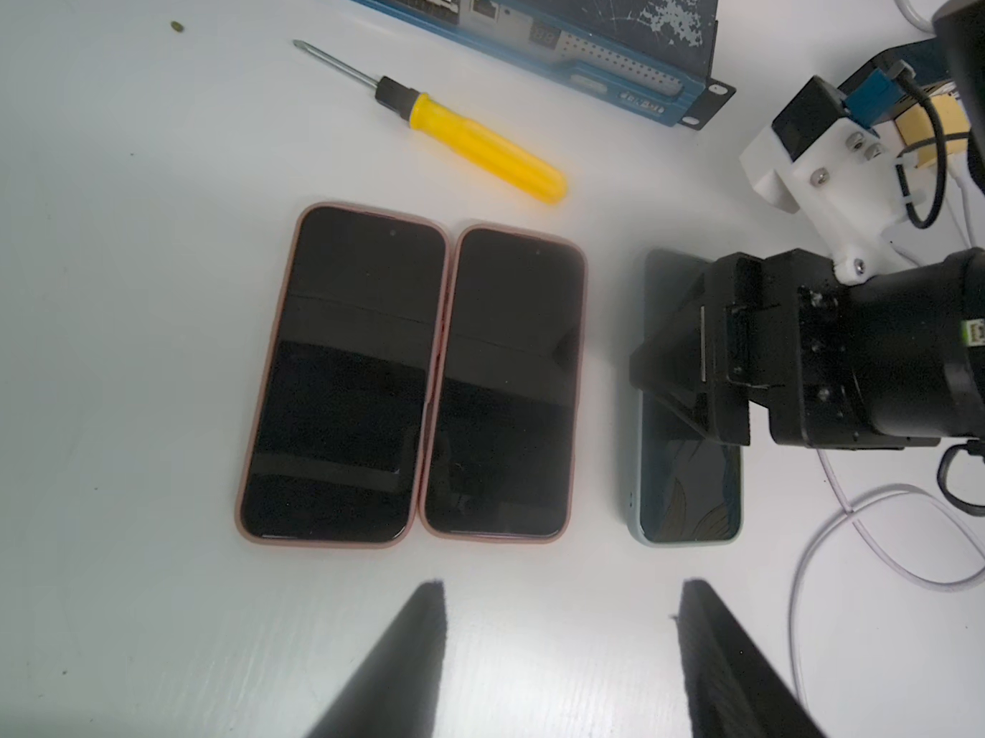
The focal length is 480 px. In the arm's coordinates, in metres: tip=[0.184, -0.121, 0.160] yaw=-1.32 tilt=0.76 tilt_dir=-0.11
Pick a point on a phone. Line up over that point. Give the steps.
Phone: at (497, 488)
Spot straight below the gripper: (463, 512)
Gap right in the image ≈ 0.015 m
Gap up in the image ≈ 0.011 m
Image right, in the arm's axes = (cos(yaw), sin(yaw)) = (cos(-1.32), sin(-1.32)) = (0.248, -0.969)
Image up, in the arm's axes = (-sin(yaw), cos(yaw)) = (0.969, 0.248)
Move = gap right × image right + gap up × image up = 0.015 × (0.248, -0.969) + 0.011 × (0.969, 0.248) = (0.014, -0.012) m
Goal = tip + move = (0.184, -0.121) + (0.014, -0.012) = (0.198, -0.133) m
Length of the move = √(0.014² + (-0.012)²) = 0.018 m
Lined up before moving (within 0.02 m)? 0.018 < 0.02, so yes
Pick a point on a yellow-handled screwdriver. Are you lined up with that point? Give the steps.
Yellow-handled screwdriver: at (497, 154)
Spot straight below the gripper: (463, 512)
Gap right in the image ≈ 0.010 m
Gap up in the image ≈ 0.177 m
Image right, in the arm's axes = (cos(yaw), sin(yaw)) = (cos(-1.32), sin(-1.32)) = (0.248, -0.969)
Image up, in the arm's axes = (-sin(yaw), cos(yaw)) = (0.969, 0.248)
Move = gap right × image right + gap up × image up = 0.010 × (0.248, -0.969) + 0.177 × (0.969, 0.248) = (0.174, 0.034) m
Goal = tip + move = (0.184, -0.121) + (0.174, 0.034) = (0.358, -0.087) m
Length of the move = √(0.174² + 0.034²) = 0.177 m
Lined up (within 0.02 m)? 0.177 ≥ 0.02, so no
